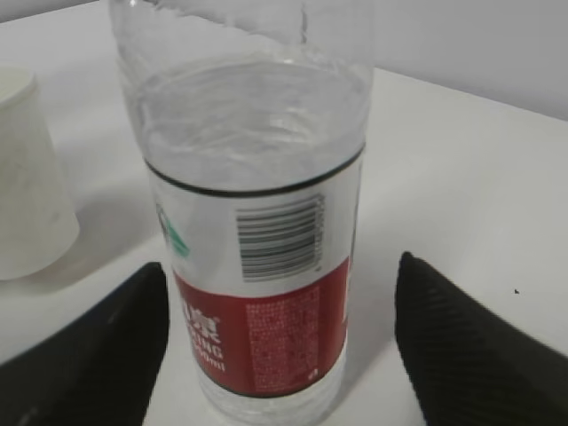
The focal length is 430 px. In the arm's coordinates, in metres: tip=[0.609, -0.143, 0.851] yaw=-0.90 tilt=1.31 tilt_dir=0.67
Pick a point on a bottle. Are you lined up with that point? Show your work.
Bottle: pixel (258, 223)
Where the gripper would land, going straight down: (281, 288)
Offset right in the picture ≈ -0.006 m
Offset up in the picture ≈ -0.001 m
Picture right, in the arm's axes = (cos(yaw), sin(yaw)) = (cos(-0.90), sin(-0.90)) = (0.622, -0.783)
Picture up, in the arm's axes = (-sin(yaw), cos(yaw)) = (0.783, 0.622)
Move = offset right * picture right + offset up * picture up = -0.006 * (0.622, -0.783) + (-0.001) * (0.783, 0.622) = (-0.005, 0.004) m
Target = tip + move = (0.609, -0.143) + (-0.005, 0.004) = (0.604, -0.139) m
Length of the move = sqrt((-0.005)^2 + 0.004^2) = 0.006 m
Lined up (within 0.02 m)? 0.006 < 0.02, so yes
